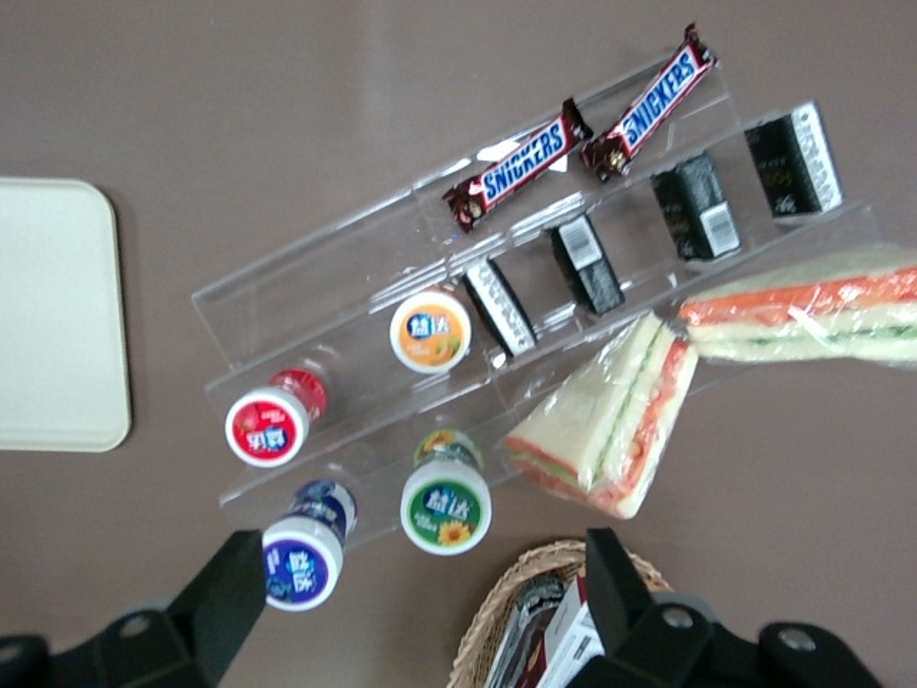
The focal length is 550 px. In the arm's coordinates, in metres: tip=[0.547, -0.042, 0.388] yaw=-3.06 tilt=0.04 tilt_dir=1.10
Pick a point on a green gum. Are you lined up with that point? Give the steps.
Green gum: at (446, 502)
Where the gripper would land: (464, 334)
Error right in the picture ≈ -0.007 m
Error up in the picture ≈ -0.069 m
Picture right, in the arm's axes = (cos(yaw), sin(yaw)) = (cos(-3.06), sin(-3.06)) = (-0.997, -0.082)
Picture up, in the arm's axes = (-sin(yaw), cos(yaw)) = (0.082, -0.997)
Move = error right · picture right + error up · picture up = -0.007 · (-0.997, -0.082) + (-0.069) · (0.082, -0.997) = (0.001, 0.069) m
Goal = tip + move = (0.547, -0.042) + (0.001, 0.069) = (0.548, 0.027) m
Distance to move = √(0.001² + 0.069²) = 0.069 m
Lined up (within 0.02 m)? 0.069 ≥ 0.02, so no
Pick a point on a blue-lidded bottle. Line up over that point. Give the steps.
Blue-lidded bottle: at (304, 562)
Where the gripper would land: (464, 334)
Error right in the picture ≈ -0.094 m
Error up in the picture ≈ -0.107 m
Picture right, in the arm's axes = (cos(yaw), sin(yaw)) = (cos(-3.06), sin(-3.06)) = (-0.997, -0.082)
Picture up, in the arm's axes = (-sin(yaw), cos(yaw)) = (0.082, -0.997)
Move = error right · picture right + error up · picture up = -0.094 · (-0.997, -0.082) + (-0.107) · (0.082, -0.997) = (0.085, 0.114) m
Goal = tip + move = (0.547, -0.042) + (0.085, 0.114) = (0.632, 0.072) m
Distance to move = √(0.085² + 0.114²) = 0.142 m
Lined up already (within 0.02 m)? 0.142 ≥ 0.02, so no
